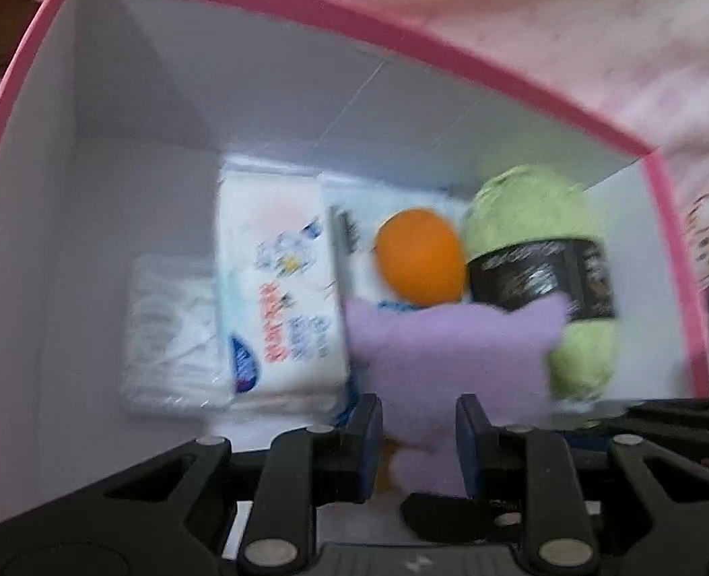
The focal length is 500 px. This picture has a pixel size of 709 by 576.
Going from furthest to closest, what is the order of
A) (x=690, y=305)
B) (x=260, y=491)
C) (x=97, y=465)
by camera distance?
(x=690, y=305) > (x=97, y=465) > (x=260, y=491)

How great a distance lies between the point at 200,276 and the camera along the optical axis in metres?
0.210

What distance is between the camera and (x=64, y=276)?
18.8 cm

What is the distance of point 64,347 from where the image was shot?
0.182 meters

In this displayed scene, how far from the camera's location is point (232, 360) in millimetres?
168

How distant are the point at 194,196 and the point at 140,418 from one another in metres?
0.104

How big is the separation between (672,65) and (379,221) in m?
0.194

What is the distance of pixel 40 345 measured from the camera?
17.5 centimetres

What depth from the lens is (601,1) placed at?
0.201 m

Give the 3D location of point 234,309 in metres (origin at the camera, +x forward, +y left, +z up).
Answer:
(0.171, 0.042, -0.007)

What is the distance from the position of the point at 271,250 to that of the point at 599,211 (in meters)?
0.185

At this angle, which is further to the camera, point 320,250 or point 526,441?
point 320,250

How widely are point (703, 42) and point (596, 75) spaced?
0.073 metres

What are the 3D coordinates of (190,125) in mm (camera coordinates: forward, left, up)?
(222, 79, 77)

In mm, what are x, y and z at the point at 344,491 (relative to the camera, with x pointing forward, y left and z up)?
(96, 3, -41)

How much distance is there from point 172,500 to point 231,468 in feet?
0.067

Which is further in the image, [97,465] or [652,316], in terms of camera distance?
[652,316]

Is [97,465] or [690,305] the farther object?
[690,305]

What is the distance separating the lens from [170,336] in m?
0.196

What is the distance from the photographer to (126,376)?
188 mm

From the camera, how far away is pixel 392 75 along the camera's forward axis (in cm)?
20.2

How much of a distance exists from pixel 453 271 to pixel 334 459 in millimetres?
139

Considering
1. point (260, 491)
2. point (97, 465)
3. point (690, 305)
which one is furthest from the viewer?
point (690, 305)
